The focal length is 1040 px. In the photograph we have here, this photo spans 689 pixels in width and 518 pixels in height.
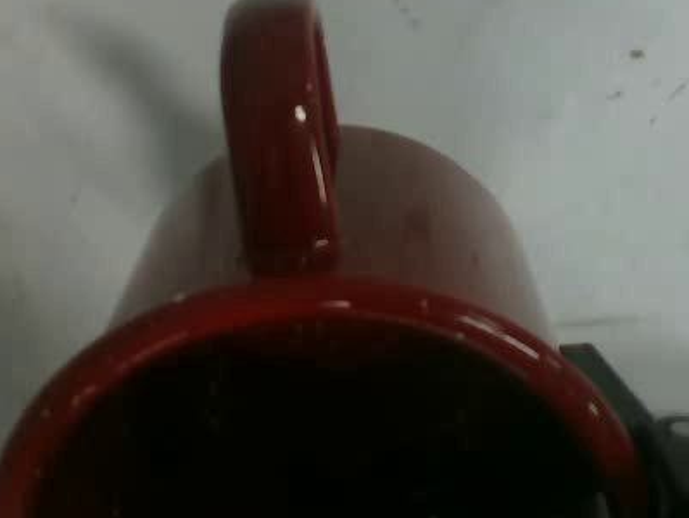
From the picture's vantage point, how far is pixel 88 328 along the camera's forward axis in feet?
0.906

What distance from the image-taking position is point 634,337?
276mm

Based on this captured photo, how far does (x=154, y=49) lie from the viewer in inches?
10.12

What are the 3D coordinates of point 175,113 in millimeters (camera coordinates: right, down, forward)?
(-42, -36, 261)

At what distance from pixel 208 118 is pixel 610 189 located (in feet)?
0.342

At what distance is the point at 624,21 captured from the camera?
0.255m

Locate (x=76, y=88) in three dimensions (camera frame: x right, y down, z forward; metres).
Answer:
(-0.066, -0.042, 0.260)

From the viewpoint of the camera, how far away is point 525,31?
0.256 meters

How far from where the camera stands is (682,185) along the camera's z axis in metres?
0.266

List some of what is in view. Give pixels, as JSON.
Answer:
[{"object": "red mug", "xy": [366, 237]}]

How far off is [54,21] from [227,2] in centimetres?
4.2

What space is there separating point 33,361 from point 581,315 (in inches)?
5.64

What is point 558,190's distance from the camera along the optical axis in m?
0.266

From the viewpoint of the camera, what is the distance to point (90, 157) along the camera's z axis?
264 mm

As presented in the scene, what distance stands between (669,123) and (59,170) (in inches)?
6.07
